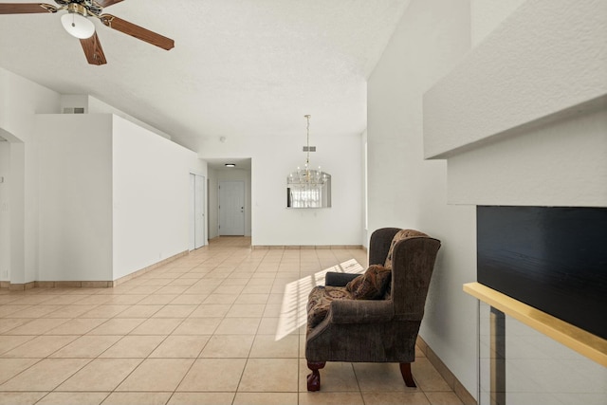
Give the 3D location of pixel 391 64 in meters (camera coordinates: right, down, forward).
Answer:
(0.97, -1.53, 3.25)

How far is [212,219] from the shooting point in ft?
36.4

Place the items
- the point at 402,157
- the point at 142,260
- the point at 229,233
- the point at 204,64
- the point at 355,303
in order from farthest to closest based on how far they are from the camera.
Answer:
the point at 229,233 > the point at 142,260 > the point at 204,64 > the point at 402,157 > the point at 355,303

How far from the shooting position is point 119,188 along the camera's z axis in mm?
4812

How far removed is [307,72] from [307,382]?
3.80m

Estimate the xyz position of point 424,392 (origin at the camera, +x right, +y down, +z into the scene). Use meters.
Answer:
(0.82, 1.29, 2.00)

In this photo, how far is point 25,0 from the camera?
270 cm

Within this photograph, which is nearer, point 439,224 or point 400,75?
point 439,224

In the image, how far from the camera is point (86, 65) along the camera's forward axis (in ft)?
13.3

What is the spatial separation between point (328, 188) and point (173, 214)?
4054mm

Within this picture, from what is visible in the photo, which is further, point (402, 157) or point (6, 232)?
point (6, 232)

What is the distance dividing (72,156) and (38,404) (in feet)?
12.7

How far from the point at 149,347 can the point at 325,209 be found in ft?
20.0

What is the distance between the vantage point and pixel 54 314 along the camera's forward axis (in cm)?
350

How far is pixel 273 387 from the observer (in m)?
2.06

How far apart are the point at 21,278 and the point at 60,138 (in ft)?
7.18

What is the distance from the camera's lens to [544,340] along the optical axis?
804 millimetres

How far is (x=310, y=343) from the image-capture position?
78.1 inches

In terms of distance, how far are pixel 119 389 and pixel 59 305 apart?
99.5 inches

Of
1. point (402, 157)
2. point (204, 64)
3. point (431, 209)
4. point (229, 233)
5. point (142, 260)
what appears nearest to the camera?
point (431, 209)

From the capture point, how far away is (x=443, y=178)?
2.08 m

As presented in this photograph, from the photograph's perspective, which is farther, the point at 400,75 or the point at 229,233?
the point at 229,233

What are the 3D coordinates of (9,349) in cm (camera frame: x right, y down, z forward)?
(-265, 132, 265)
